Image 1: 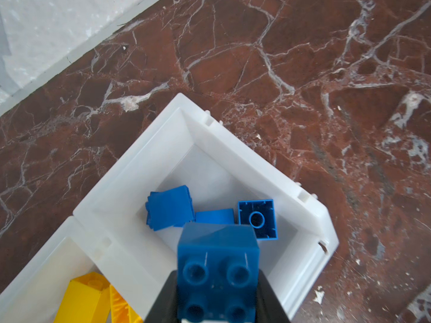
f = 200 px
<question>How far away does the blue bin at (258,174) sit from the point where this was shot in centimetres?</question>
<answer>15.5 cm</answer>
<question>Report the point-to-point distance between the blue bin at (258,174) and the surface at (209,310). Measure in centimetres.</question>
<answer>9.6 cm</answer>
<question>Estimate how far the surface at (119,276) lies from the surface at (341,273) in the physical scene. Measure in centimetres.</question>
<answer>20.5 cm</answer>
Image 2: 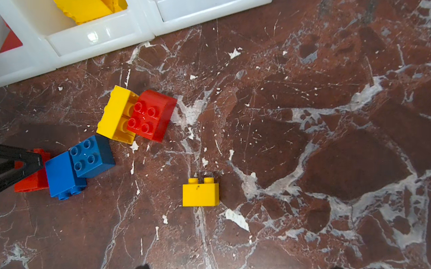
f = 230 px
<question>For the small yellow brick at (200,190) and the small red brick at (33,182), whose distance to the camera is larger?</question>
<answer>the small red brick</answer>
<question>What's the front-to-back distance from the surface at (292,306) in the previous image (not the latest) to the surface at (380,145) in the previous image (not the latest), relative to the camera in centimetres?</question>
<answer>6.6 cm</answer>
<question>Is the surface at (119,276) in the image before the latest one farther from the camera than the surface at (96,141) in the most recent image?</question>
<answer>no</answer>
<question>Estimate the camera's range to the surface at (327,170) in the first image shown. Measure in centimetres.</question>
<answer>22.5 cm</answer>
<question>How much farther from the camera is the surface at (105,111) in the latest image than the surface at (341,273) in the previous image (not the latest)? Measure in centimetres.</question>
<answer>3.8 cm</answer>
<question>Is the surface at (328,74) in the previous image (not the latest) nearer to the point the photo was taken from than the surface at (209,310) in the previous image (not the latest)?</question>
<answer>no</answer>
